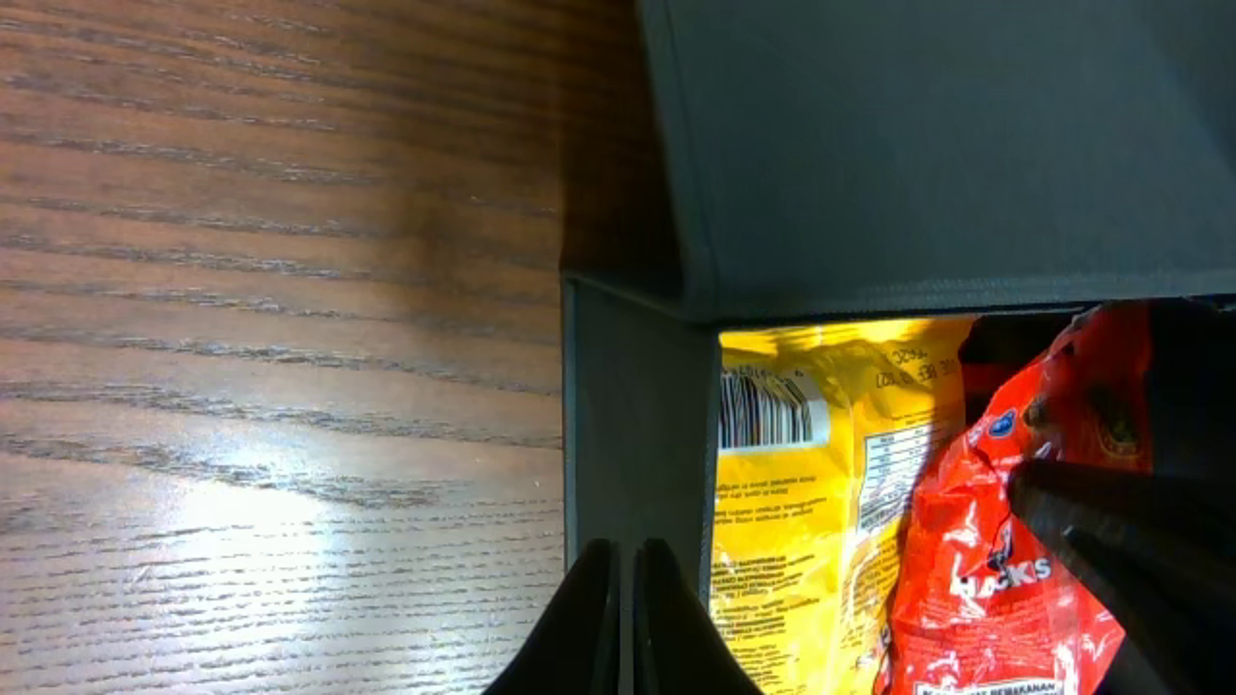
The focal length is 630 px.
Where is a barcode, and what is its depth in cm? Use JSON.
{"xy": [775, 412], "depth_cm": 14.5}
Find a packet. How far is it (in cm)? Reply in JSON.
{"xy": [842, 398], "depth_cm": 15.2}
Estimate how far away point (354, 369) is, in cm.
15.4
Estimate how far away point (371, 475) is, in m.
0.161
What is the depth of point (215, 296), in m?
0.142
